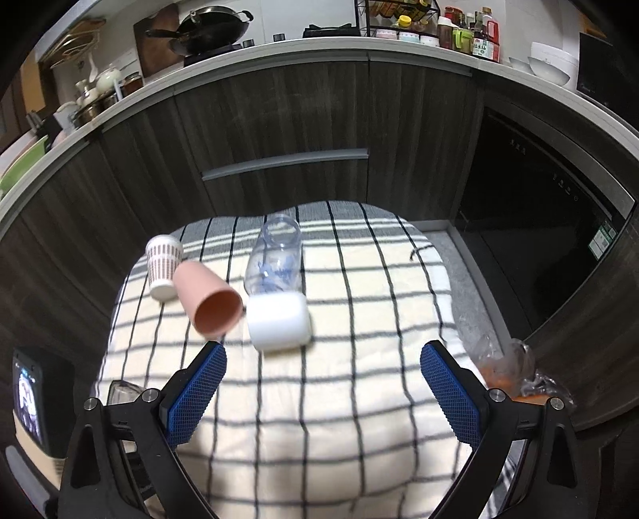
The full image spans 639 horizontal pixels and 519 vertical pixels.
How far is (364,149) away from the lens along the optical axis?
0.751 metres

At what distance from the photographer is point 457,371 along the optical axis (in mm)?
80

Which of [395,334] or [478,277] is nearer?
[395,334]

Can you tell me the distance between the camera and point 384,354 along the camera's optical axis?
11.14 inches

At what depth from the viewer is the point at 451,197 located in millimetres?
905

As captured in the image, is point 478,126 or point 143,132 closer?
point 143,132

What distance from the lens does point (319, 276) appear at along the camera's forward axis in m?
0.366

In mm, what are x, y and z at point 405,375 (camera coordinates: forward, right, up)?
(263, 97, -120)

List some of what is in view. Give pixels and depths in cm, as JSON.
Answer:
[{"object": "plastic bag", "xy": [515, 371], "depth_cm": 49.6}, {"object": "cloth", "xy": [360, 319], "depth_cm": 31.7}]

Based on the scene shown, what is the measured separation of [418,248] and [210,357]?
1.181 feet

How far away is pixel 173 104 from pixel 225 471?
2.975ft

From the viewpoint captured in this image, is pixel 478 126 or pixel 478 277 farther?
pixel 478 277

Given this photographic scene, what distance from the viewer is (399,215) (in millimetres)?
982

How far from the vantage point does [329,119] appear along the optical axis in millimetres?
658

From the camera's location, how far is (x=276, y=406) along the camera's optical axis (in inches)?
9.89

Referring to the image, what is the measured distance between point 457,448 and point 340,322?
223 millimetres

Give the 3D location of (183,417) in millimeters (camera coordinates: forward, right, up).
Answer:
(64, -48, -50)

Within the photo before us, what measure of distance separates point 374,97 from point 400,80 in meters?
0.106
